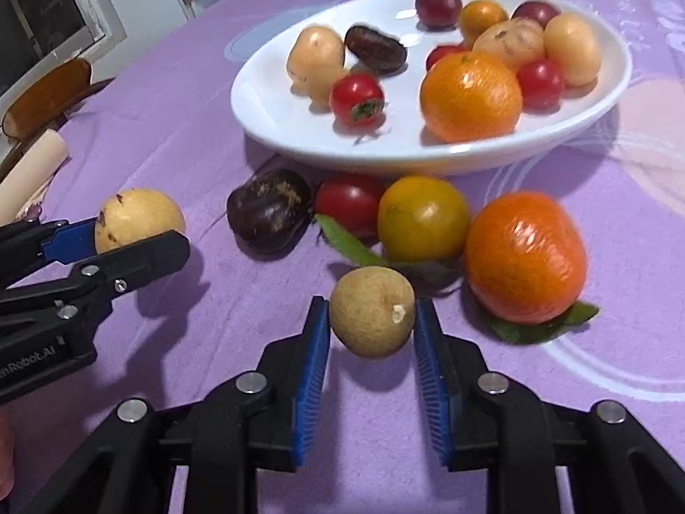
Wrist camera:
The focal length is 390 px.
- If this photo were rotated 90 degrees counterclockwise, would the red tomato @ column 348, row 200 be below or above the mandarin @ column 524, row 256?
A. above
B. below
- B. below
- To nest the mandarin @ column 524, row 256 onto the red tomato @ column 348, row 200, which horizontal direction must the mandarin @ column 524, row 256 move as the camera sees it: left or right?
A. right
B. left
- B. left
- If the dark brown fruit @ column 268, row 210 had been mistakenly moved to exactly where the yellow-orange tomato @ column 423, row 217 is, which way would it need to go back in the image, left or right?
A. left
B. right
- A. left
